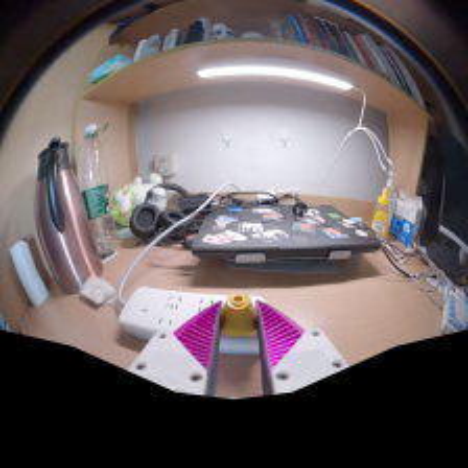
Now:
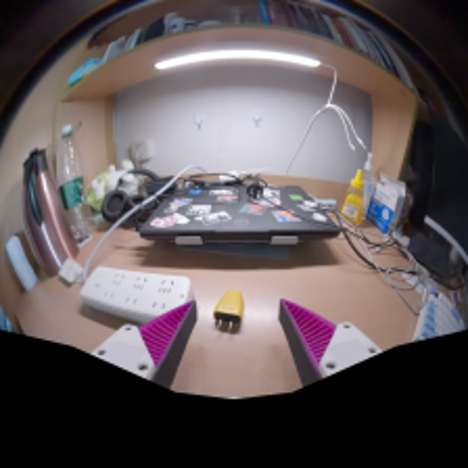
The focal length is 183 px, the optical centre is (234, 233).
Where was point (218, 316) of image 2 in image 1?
hidden
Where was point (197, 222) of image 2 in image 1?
[255, 239]
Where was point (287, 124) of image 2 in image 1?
[312, 144]
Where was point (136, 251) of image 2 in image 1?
[180, 270]
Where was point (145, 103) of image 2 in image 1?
[170, 116]
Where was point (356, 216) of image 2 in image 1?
[383, 231]
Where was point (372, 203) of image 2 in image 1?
[394, 218]
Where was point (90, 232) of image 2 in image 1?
[115, 248]
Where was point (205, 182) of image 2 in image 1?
[243, 201]
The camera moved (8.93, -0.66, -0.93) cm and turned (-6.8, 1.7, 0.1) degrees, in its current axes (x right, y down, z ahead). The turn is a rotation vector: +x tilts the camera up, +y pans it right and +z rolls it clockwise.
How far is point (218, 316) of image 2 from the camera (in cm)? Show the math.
In image 1: hidden, so can't triangulate
Depth ~ 20.7 cm
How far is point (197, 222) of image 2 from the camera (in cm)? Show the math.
In image 1: (255, 239)
Lens distortion: small
With the camera's turn undone = (255, 239) rotated by (6.8, -1.7, -0.1) degrees = (250, 217)
Disparity in x = 250 - 197 = 53 px
Pixels from centre = 250 - 234 = 16 px
Depth = (focal length * move right - pixels from centre * move ahead) / disparity = (183 * 8.93 - 16 * (-0.93)) / 53 = (1634.19 - (-14.88)) / 53 = 1649.07 / 53 = 31.1 cm
